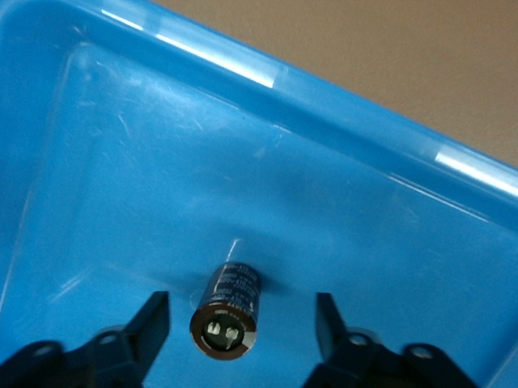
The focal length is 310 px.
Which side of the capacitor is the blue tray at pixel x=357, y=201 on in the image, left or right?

right

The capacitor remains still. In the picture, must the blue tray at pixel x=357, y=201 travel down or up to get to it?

down

